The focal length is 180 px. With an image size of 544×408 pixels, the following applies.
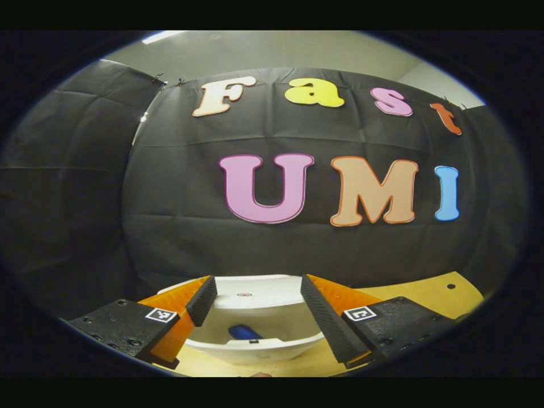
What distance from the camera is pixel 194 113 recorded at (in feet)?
2.09

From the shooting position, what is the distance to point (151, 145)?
0.62 meters

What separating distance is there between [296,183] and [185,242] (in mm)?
495

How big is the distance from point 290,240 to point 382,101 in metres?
0.75

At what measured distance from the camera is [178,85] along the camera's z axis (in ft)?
2.10

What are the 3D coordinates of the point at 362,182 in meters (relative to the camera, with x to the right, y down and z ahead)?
(0.308, -0.081, 0.544)

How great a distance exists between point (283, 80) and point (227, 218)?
27.42 inches

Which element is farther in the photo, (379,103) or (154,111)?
(154,111)

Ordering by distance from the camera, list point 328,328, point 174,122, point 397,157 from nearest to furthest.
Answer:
1. point 328,328
2. point 397,157
3. point 174,122

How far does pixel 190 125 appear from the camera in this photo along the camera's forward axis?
62.5 cm

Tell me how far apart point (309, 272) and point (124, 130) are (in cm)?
103.7

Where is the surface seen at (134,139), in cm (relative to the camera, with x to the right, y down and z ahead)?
(-64.6, -35.9, 60.8)

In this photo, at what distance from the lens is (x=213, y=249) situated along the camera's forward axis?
631 mm

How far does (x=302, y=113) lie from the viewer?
57.2 cm

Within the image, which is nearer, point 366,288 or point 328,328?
point 328,328

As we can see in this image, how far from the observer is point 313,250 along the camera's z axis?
1.961 ft

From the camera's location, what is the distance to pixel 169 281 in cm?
67.3

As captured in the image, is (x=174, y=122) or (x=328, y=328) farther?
(x=174, y=122)

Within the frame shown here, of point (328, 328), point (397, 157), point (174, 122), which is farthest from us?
point (174, 122)

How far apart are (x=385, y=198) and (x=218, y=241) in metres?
0.63

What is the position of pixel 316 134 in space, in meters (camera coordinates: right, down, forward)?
(0.157, -0.274, 0.562)

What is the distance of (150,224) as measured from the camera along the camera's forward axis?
24.87 inches

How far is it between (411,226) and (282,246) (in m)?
0.51
